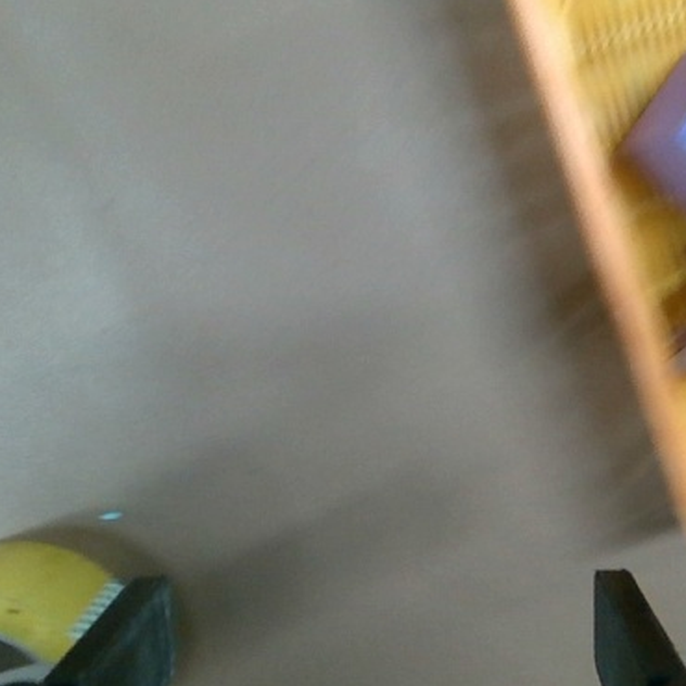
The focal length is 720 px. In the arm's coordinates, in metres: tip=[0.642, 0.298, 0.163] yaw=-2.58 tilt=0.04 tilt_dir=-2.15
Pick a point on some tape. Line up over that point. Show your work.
Tape: at (28, 596)
Going straight down, the gripper lands at: (394, 416)
Error right in the image ≈ -0.144 m
Error up in the image ≈ -0.056 m
Image right, in the arm's axes = (cos(yaw), sin(yaw)) = (cos(-2.58), sin(-2.58)) = (-0.846, -0.533)
Image up, in the arm's axes = (-sin(yaw), cos(yaw)) = (0.533, -0.846)
Move = error right * image right + error up * image up = -0.144 * (-0.846, -0.533) + (-0.056) * (0.533, -0.846) = (0.092, 0.124) m
Goal = tip + move = (0.642, 0.298) + (0.092, 0.124) = (0.734, 0.422) m
Length of the move = sqrt(0.092^2 + 0.124^2) = 0.154 m
Lined up already (within 0.02 m)? 0.154 >= 0.02, so no
